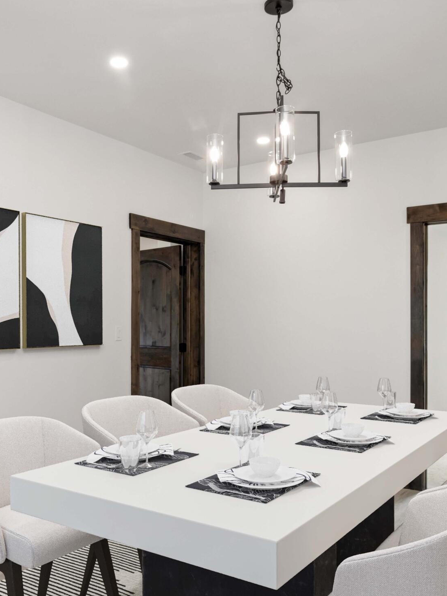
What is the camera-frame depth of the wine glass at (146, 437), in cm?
188.5
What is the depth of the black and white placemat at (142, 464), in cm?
187.3
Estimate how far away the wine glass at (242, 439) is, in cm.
180.2
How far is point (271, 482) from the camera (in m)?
1.644
